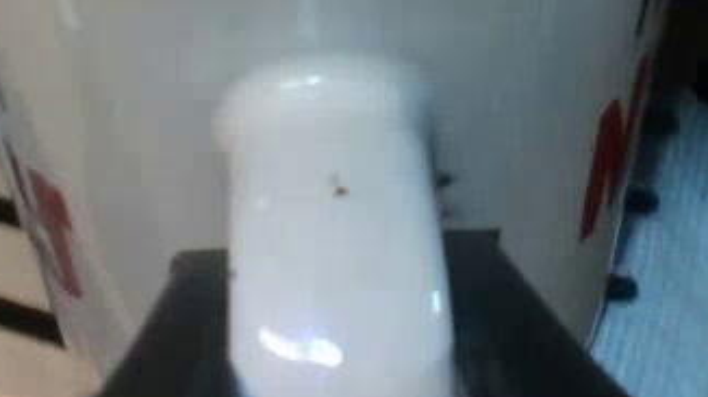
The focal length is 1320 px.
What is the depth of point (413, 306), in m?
0.09
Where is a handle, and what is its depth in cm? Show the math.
Pixel: (337, 261)
Edge pixels: (230, 303), (447, 290)
Span in pixels = √((447 - 230)² + (303 - 290)²) = 217 px
Actual span ≈ 1.5 cm
Distance from the camera = focal length × actual span / span in pixels = 1320 × 1.5 / 217 = 9.1 cm
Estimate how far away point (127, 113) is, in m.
0.12
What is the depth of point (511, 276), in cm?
9.8
